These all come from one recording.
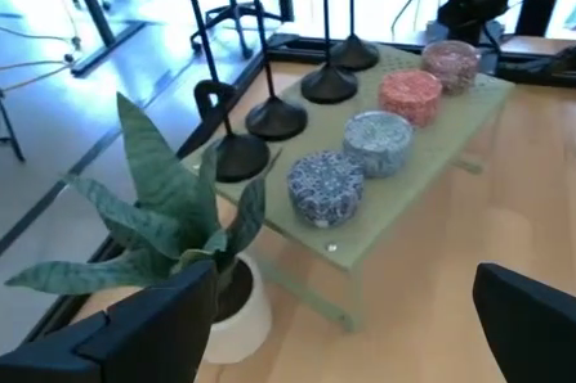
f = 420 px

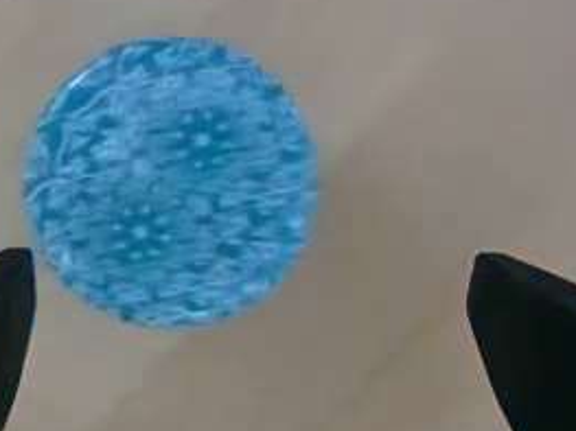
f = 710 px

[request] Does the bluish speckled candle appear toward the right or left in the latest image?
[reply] Left.
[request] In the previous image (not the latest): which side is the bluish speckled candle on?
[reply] Right.
